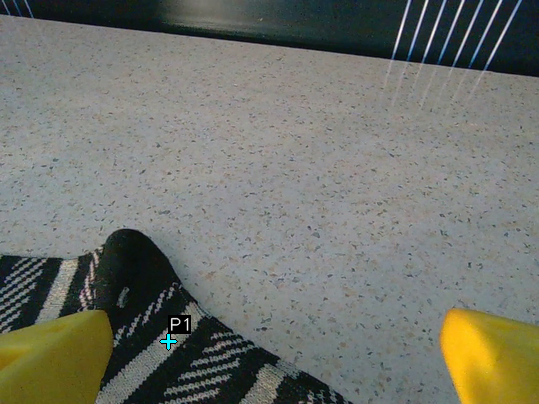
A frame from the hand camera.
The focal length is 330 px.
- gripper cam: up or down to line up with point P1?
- down
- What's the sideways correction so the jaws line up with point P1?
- 4.9cm left
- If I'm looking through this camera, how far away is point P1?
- about 15.3cm
